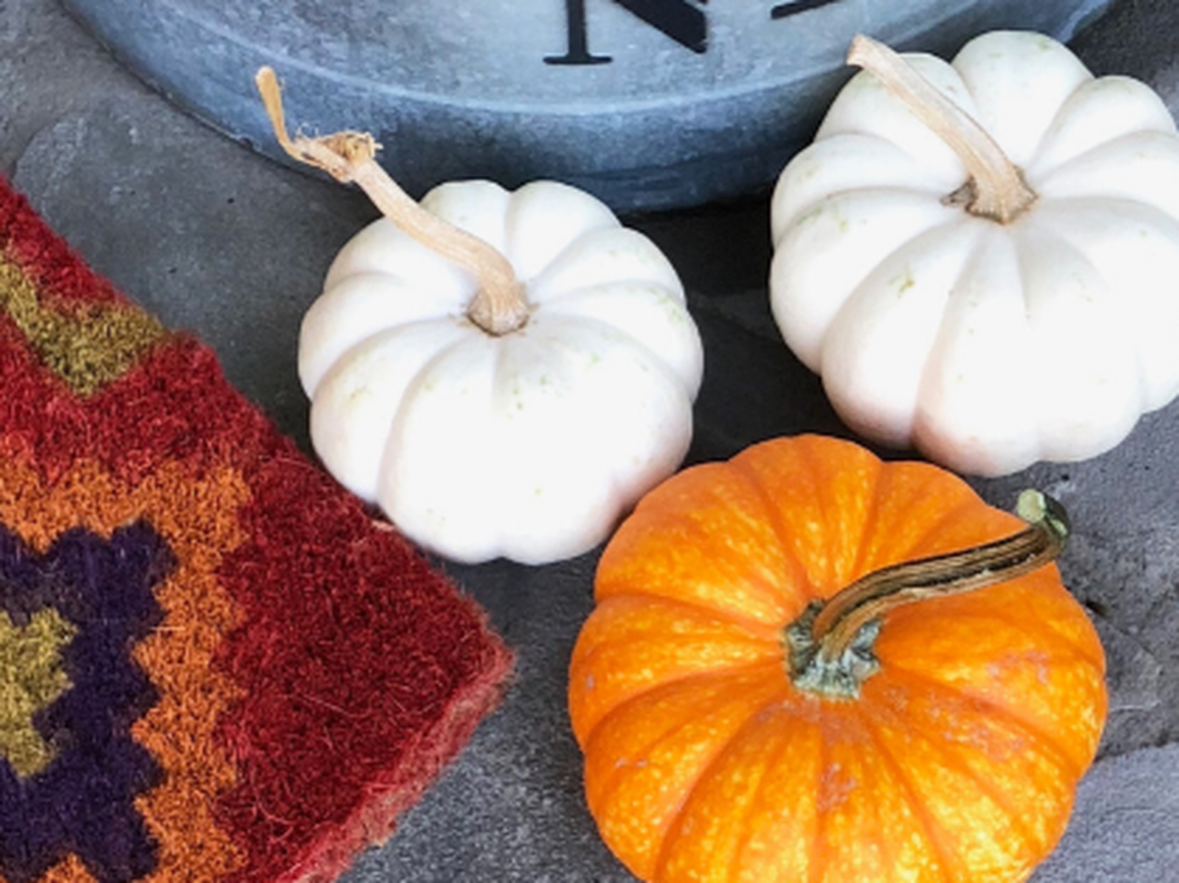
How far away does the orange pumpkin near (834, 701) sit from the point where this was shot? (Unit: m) 0.864 metres.
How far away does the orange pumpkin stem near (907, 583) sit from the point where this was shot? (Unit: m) 0.840 metres.
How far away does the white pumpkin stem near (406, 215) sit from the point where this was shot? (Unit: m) 0.900 metres.
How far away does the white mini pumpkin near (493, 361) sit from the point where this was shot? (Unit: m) 0.919 metres.
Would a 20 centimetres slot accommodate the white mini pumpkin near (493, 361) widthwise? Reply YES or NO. YES.
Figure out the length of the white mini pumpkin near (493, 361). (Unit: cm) 12.2 centimetres.
